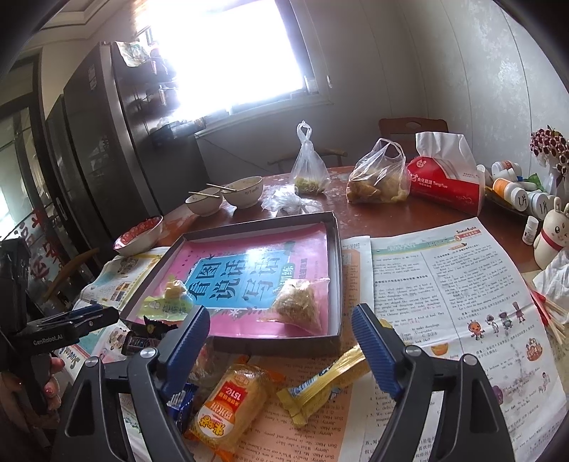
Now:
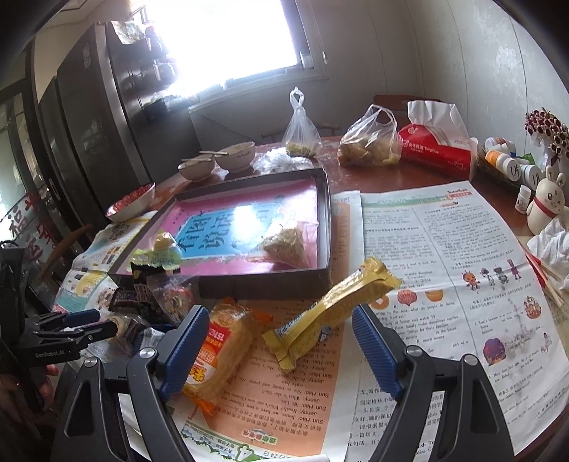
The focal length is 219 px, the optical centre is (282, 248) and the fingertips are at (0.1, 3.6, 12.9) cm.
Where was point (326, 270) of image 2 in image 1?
[337, 336]
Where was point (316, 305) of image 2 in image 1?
[328, 370]
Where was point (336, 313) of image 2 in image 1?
[347, 377]
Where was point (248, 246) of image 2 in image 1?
[259, 300]
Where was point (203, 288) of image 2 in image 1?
[217, 344]
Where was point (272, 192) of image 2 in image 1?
[281, 237]
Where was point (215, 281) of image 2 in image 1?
[229, 341]
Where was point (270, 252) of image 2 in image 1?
[283, 315]
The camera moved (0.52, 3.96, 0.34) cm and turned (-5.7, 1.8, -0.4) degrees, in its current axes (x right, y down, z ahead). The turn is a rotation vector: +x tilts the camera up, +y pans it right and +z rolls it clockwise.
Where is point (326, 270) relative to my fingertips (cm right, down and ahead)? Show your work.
Same point in image 1: (337, 336)
Lens distortion: too large to triangulate
Depth by eye ~ 17.2 cm
Right of the camera = (x - centre x) * depth / focal length = (326 - 282) * 17.2 / 219 = 3.5 cm
Down from the camera = (y - centre y) * depth / focal length = (270 - 248) * 17.2 / 219 = 1.7 cm
From the fingertips = (right, down, depth) - fingertips = (3.5, 1.7, 17.2) - (0.1, 3.6, 12.9) = (3.4, -1.9, 4.3) cm
Between the fingers? no
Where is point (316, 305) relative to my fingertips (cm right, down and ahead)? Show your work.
Same point in image 1: (328, 370)
Lens distortion: too large to triangulate
Depth by eye ~ 15.5 cm
Right of the camera = (x - centre x) * depth / focal length = (316 - 282) * 15.5 / 219 = 2.4 cm
Down from the camera = (y - centre y) * depth / focal length = (305 - 248) * 15.5 / 219 = 4.0 cm
From the fingertips = (right, down, depth) - fingertips = (2.4, 4.0, 15.5) - (0.1, 3.6, 12.9) = (2.3, 0.4, 2.6) cm
Between the fingers? no
